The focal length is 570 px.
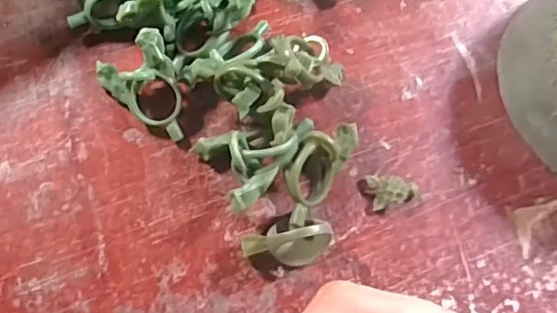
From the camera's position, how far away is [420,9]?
0.276 m

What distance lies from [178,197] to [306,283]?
0.060m

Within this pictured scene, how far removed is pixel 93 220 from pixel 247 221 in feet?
0.205

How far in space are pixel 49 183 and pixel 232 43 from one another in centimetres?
10.0

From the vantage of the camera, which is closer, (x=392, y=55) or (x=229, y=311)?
(x=229, y=311)

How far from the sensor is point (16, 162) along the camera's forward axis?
22.8cm

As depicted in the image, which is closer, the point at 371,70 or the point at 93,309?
the point at 93,309

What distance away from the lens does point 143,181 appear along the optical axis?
0.234 m

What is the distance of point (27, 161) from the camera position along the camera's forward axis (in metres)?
0.229

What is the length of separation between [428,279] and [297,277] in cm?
5.0

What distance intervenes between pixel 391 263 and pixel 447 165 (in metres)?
0.048

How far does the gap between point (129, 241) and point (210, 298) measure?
0.125 ft

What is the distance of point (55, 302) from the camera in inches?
8.50

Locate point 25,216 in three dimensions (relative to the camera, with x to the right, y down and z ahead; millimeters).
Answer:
(-103, 25, 223)

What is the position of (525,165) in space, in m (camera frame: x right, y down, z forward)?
(0.100, 0.002, 0.259)

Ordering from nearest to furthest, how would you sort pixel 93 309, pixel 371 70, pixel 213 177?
pixel 93 309 < pixel 213 177 < pixel 371 70

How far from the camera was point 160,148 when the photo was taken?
239 mm

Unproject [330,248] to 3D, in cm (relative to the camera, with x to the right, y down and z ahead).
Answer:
(1.9, 3.5, 23.8)

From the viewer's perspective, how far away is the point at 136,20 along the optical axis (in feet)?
0.757

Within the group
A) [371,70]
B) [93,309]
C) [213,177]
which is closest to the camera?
[93,309]

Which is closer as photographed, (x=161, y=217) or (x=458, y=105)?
(x=161, y=217)

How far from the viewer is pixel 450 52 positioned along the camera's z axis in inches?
10.69

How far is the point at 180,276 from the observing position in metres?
0.226
